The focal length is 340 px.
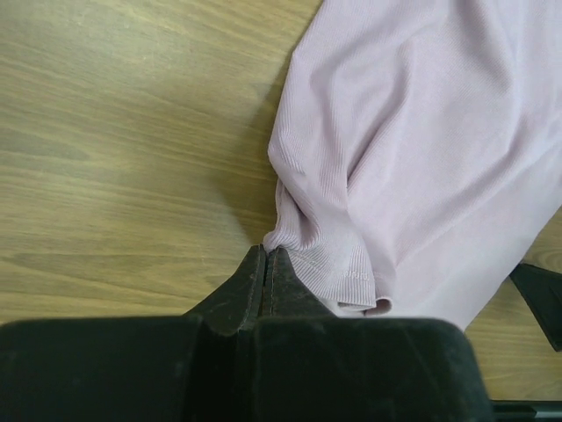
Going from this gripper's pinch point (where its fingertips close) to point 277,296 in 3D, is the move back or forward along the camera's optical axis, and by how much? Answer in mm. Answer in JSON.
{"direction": "back", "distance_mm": 60}

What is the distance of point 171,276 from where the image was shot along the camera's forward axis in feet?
0.787

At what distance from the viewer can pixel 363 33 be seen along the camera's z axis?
0.704 feet

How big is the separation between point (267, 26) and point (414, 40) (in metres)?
0.099

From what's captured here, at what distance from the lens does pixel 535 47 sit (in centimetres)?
24.6

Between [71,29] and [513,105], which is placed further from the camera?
[513,105]

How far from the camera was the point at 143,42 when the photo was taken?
0.188 m

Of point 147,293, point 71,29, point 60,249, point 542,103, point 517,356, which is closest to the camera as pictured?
point 71,29

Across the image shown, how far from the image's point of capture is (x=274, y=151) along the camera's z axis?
0.217 m

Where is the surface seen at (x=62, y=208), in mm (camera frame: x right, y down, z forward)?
(-133, -4, 205)

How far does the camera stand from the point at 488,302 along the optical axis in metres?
0.350

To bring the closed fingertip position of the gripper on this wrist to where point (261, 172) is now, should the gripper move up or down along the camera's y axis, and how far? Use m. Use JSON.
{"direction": "up", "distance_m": 0.045}

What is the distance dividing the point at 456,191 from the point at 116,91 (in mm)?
247

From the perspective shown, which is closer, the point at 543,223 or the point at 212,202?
the point at 212,202

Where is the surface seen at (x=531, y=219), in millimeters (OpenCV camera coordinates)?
(221, 3, 302)

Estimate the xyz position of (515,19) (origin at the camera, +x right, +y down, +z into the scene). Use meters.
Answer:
(0.160, -0.136, 0.235)

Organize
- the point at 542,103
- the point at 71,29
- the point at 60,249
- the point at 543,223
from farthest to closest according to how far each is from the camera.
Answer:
the point at 543,223 > the point at 542,103 > the point at 60,249 > the point at 71,29

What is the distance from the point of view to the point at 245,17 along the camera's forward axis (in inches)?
7.79

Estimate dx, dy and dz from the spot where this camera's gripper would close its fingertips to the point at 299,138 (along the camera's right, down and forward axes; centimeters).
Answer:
(1.6, -6.6, 7.0)

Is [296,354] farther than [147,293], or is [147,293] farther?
[147,293]

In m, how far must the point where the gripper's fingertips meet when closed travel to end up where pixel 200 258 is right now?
0.107

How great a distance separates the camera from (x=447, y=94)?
0.801ft

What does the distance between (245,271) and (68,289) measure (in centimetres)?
17.2

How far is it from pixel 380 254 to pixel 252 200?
109 millimetres

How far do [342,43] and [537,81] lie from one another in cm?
16.0

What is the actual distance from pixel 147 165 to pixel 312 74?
11.7cm

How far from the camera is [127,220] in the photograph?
21.8 centimetres
